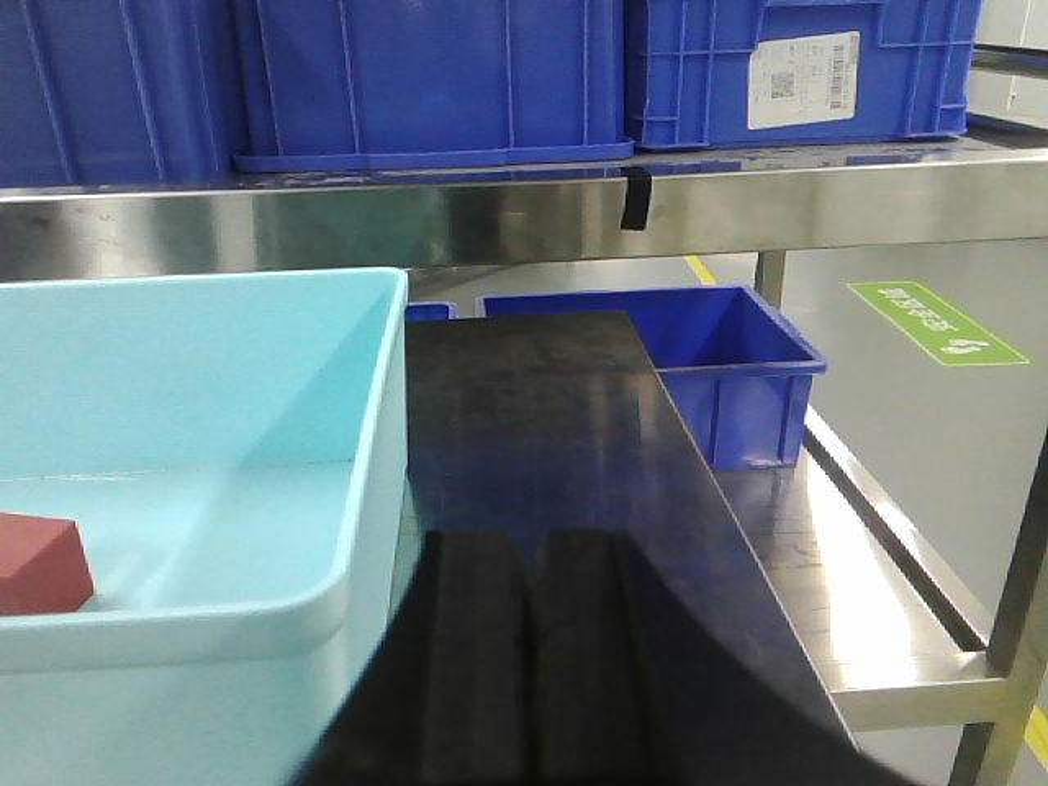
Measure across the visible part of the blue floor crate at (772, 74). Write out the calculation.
Real size: about 31.3 cm
Opposite edges: (627, 74), (966, 74)
Apparent size = 966 - 627 = 339 px
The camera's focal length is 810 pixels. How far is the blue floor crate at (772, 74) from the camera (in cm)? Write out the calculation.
Distance from the camera = focal length * real size / apparent size = 810 * 31.3 / 339 = 74.8 cm
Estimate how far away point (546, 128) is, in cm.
73.3
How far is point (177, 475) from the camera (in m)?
0.405
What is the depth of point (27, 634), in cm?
17.5
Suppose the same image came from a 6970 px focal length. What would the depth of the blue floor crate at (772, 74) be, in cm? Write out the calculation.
Distance from the camera = focal length * real size / apparent size = 6970 * 31.3 / 339 = 643.5 cm
